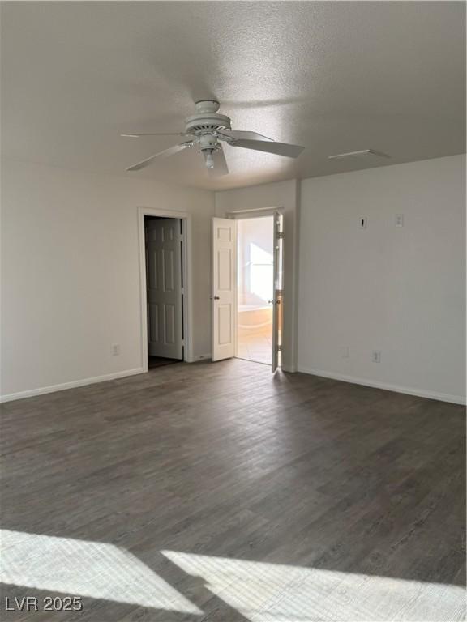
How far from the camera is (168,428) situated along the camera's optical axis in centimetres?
378

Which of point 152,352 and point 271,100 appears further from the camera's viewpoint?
point 152,352

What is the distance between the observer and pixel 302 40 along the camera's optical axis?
205 cm

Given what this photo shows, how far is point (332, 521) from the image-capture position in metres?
2.41

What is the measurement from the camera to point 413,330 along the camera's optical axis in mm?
4617

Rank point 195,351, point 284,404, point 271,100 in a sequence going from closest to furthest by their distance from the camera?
point 271,100 → point 284,404 → point 195,351

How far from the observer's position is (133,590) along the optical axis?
6.34ft

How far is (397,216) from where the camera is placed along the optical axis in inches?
183

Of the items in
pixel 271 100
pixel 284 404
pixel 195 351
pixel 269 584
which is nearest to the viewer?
pixel 269 584

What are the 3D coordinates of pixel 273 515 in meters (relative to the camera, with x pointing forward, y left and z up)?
(2.47, -0.23, -1.19)

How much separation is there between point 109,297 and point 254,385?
81.7 inches

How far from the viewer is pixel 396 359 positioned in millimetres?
4770

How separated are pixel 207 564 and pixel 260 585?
282mm

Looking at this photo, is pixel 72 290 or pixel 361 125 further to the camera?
pixel 72 290

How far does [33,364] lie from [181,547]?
125 inches

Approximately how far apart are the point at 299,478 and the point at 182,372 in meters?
3.07

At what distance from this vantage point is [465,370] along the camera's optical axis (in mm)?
4293

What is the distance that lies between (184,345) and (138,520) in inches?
155

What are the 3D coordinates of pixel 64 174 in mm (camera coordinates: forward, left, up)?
(4727, 1877, 1517)

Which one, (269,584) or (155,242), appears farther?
(155,242)

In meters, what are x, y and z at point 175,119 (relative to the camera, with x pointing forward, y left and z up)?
(3.09, 0.42, 1.39)

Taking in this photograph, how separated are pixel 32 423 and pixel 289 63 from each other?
3576mm

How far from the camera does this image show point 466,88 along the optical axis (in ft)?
8.59
